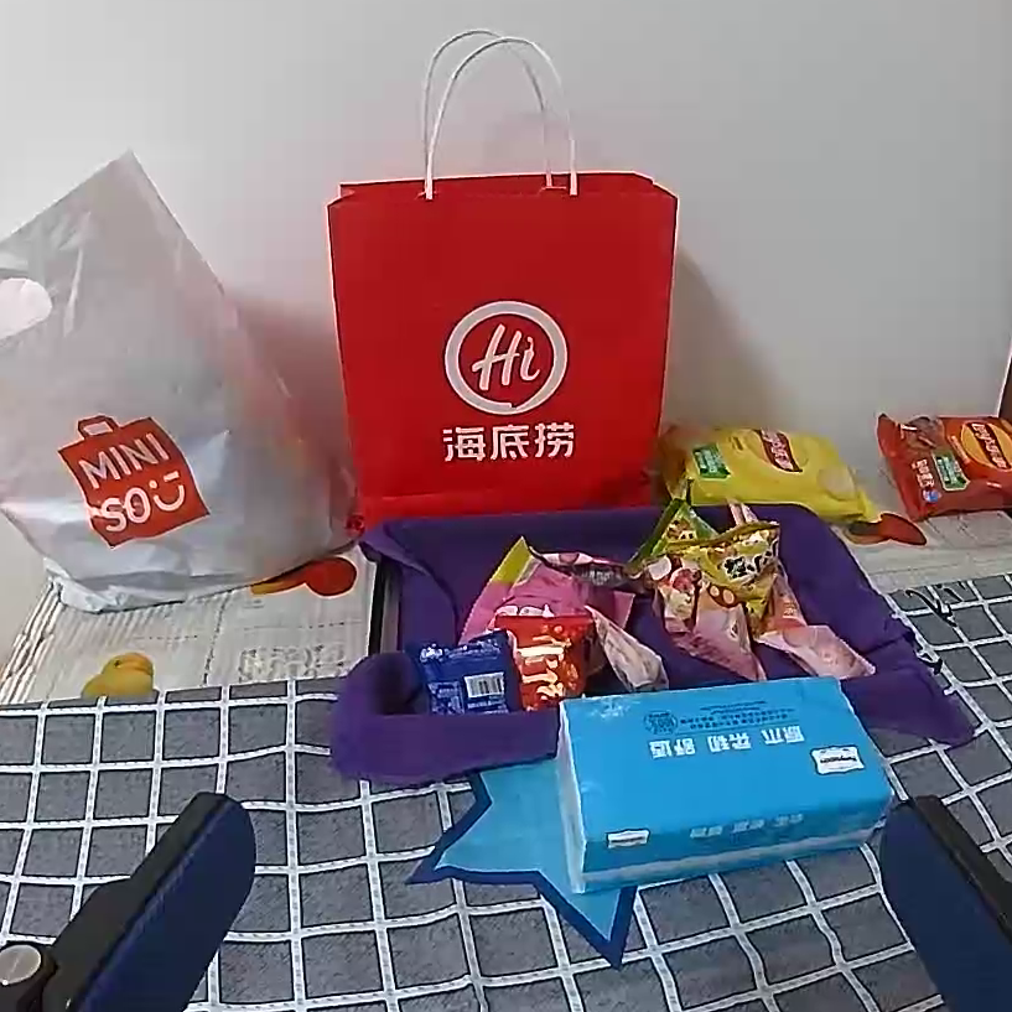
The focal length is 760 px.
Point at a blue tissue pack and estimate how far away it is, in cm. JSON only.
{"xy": [715, 777], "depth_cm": 34.3}
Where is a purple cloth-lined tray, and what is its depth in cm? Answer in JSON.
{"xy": [384, 727], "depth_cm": 39.0}
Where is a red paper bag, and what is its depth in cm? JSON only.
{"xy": [502, 314], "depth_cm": 48.6}
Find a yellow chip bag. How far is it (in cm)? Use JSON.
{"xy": [707, 465], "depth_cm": 61.3}
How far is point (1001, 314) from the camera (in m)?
0.693
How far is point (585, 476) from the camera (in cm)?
56.7
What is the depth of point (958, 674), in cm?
47.5
